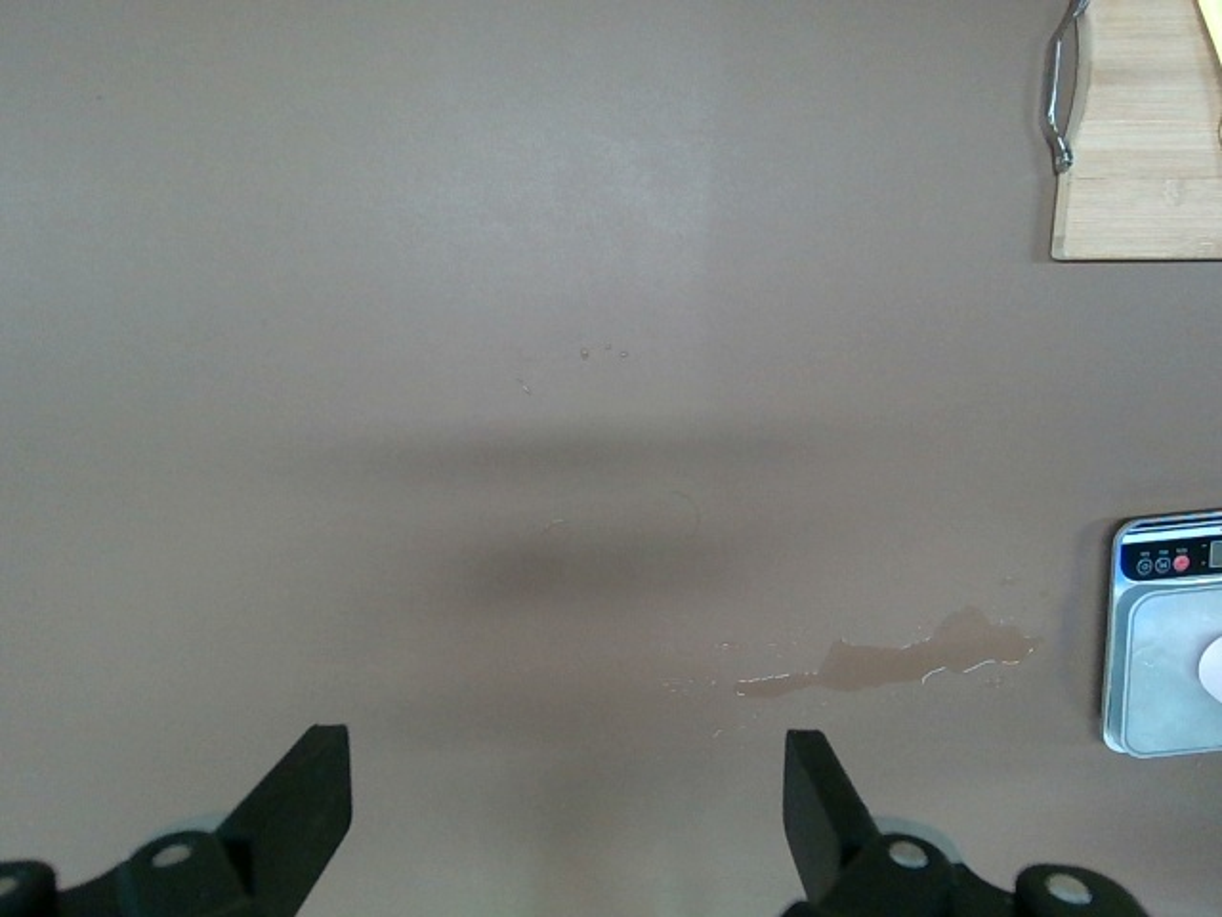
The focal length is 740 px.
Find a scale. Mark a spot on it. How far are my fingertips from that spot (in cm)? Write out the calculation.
Where the fingertips would meet: at (570, 746), depth ~ 16.4 cm
Scale: at (1165, 616), depth ~ 56.9 cm
Ahead = object depth - fingertip depth = 56.9 - 16.4 = 40.5 cm
Right of the fingertips ~ 43.6 cm
Down from the fingertips ~ 5.4 cm
Straight-line distance = sqrt(ahead**2 + right**2 + down**2) = sqrt(40.5**2 + 43.6**2 + 5.4**2) = 59.8 cm
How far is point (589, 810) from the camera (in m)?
0.622
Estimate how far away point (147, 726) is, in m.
0.588
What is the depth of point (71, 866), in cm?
61.3
